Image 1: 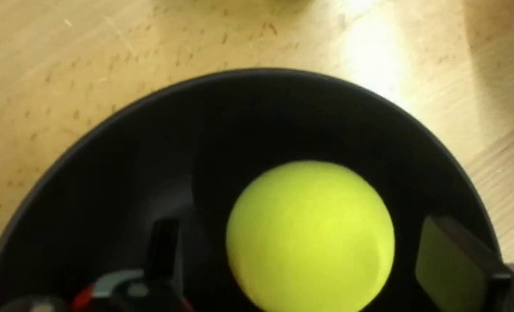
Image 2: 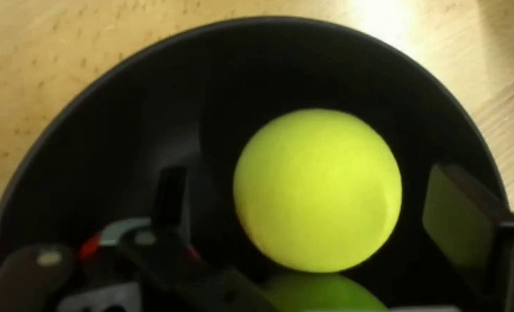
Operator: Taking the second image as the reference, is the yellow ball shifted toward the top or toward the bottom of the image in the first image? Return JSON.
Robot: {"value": "toward the bottom"}
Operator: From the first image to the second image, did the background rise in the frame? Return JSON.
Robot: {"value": "yes"}
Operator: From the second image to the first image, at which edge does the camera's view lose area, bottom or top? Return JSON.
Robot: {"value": "bottom"}
